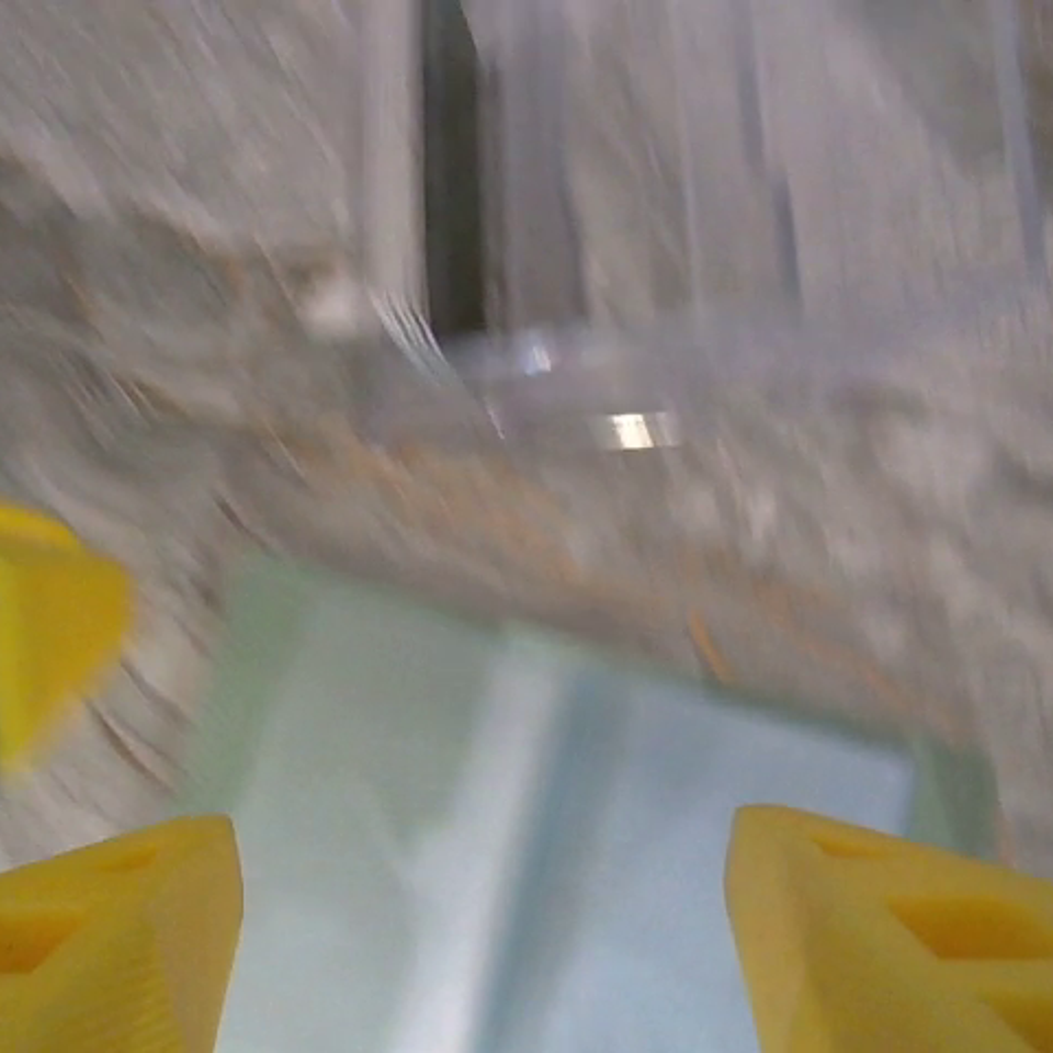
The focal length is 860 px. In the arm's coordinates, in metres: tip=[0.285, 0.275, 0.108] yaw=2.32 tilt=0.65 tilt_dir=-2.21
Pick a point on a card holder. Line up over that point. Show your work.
Card holder: pixel (494, 834)
Where the gripper would land: (541, 778)
Gap right in the picture ≈ -0.011 m
Gap up in the picture ≈ -0.012 m
Picture right, in the arm's axes = (cos(yaw), sin(yaw)) = (cos(2.32), sin(2.32)) = (-0.681, 0.732)
Picture up, in the arm's axes = (-sin(yaw), cos(yaw)) = (-0.732, -0.681)
Move = gap right × picture right + gap up × picture up = -0.011 × (-0.681, 0.732) + (-0.012) × (-0.732, -0.681) = (0.016, 0.000) m
Goal = tip + move = (0.285, 0.275) + (0.016, 0.000) = (0.301, 0.275) m
Length of the move = √(0.016² + 0.000²) = 0.016 m
Lined up before moving (within 0.02 m)? 0.016 < 0.02, so yes
